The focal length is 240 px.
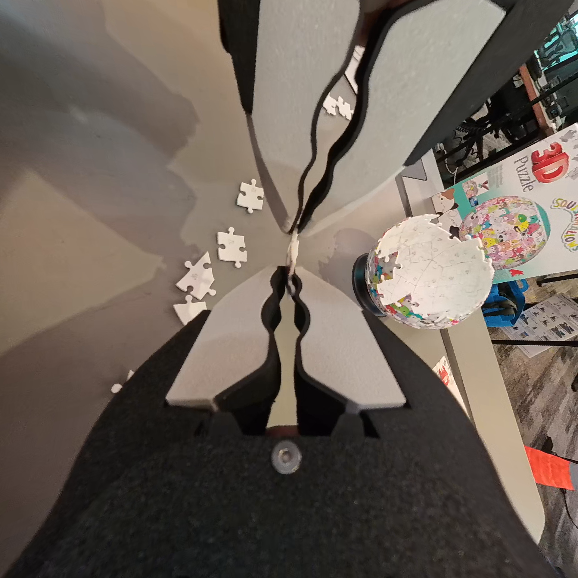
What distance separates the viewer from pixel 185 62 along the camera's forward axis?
24.9 centimetres

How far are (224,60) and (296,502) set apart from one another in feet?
1.267

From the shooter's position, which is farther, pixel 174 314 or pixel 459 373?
pixel 459 373

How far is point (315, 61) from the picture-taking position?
2.81 inches

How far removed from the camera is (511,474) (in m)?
0.430

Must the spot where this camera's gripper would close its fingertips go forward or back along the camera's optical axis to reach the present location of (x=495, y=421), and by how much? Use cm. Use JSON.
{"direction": "forward", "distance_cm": 29.5}

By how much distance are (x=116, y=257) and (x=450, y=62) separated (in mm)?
215

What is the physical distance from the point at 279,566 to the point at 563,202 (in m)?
0.520

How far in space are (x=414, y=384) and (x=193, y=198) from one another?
229 millimetres

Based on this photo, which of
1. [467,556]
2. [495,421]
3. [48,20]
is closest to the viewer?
[467,556]

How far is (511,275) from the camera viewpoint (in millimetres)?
400

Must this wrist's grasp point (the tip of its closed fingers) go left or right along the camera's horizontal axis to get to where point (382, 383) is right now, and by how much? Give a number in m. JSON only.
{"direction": "right", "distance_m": 0.027}

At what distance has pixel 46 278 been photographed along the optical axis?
0.526ft

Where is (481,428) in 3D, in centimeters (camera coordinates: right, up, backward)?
(32.3, -23.5, -40.8)

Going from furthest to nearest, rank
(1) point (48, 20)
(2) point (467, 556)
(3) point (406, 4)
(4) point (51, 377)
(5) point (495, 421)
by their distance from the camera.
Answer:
1. (5) point (495, 421)
2. (1) point (48, 20)
3. (4) point (51, 377)
4. (3) point (406, 4)
5. (2) point (467, 556)

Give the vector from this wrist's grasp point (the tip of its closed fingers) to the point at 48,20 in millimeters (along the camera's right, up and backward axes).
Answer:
(-189, 201, -48)

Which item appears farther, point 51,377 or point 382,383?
point 51,377

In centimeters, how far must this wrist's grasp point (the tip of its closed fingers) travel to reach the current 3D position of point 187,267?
10.9

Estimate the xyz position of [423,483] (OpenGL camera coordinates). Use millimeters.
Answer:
(25, -37, -46)

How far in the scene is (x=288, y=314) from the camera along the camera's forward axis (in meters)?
0.255

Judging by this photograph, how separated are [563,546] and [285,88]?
140.26 inches

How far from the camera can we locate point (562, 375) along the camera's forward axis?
2778 millimetres

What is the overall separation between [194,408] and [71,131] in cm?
24.0

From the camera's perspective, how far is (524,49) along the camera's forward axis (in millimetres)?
66

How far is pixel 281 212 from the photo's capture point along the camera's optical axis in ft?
0.371

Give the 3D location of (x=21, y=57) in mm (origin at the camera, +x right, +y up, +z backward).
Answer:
(-195, 169, -177)

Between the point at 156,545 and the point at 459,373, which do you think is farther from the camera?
the point at 459,373
